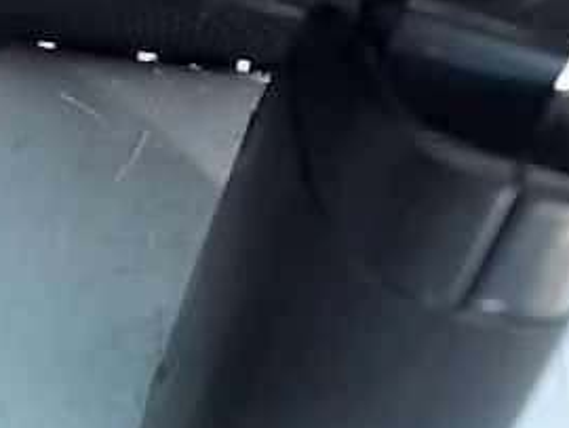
The distance between the camera and pixel (506, 140) comes out to 6 centimeters.
The real-world distance between pixel (32, 66) and pixel (506, 140) is approximately 7 centimeters.
As the crow flies, pixel (112, 197) to pixel (26, 374) is 3 centimeters.
Judging by eye, pixel (464, 239) is 5 centimeters from the camera.
